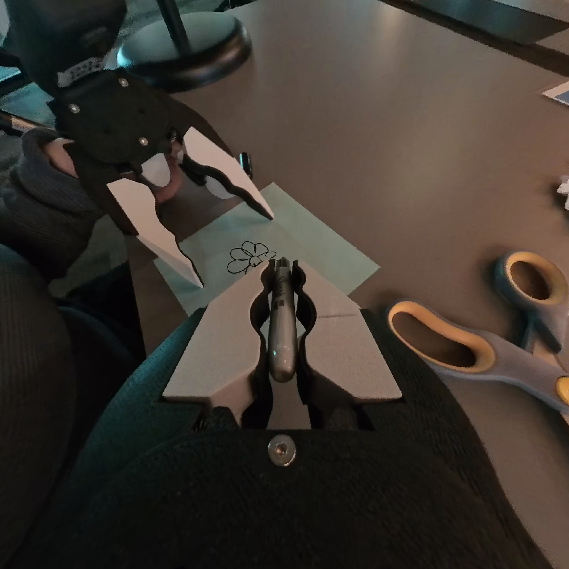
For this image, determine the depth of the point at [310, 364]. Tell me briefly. Relative to the camera, the point at [310, 364] sits at a depth of 7.3 centimetres.
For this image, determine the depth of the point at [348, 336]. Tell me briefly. Relative to the camera, the point at [348, 336] sits at a depth of 8.3 centimetres.
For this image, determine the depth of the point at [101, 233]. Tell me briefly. Relative to the camera, the point at [101, 233] sits at a depth of 140.1 centimetres.
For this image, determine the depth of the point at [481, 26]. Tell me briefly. Relative to the camera, the point at [481, 26] sits at a depth of 38.3 centimetres.
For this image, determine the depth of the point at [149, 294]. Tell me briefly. Relative to the camera, the point at [149, 294] sits at a depth of 22.3 centimetres.
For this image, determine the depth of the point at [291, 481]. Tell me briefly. Relative to the camera, the point at [291, 481] sits at a depth of 4.6 centimetres.
